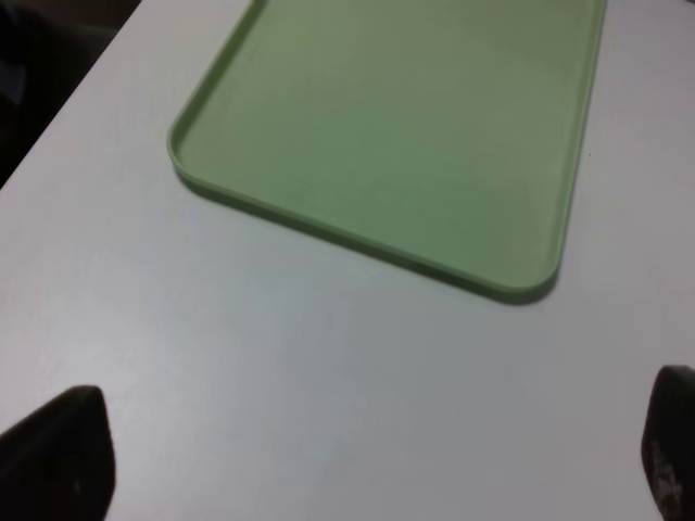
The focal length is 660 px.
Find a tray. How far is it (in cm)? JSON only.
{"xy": [402, 121], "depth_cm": 46.3}
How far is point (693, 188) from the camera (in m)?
0.47
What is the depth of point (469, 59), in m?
0.50
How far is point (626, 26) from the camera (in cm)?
54.6
